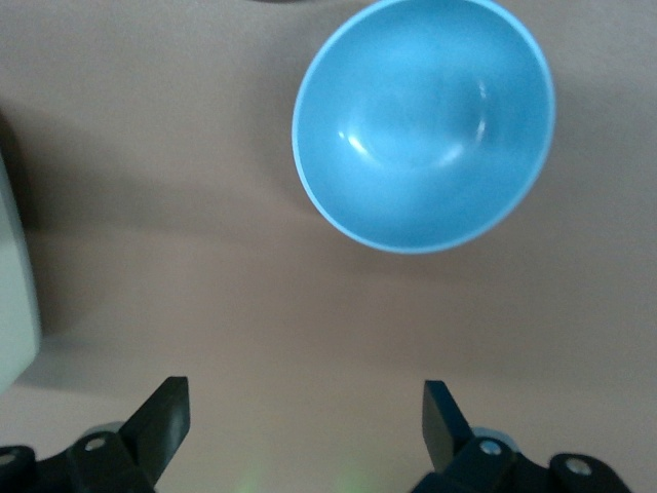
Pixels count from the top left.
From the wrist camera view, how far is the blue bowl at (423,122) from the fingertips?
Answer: I'd put it at 0.184 m.
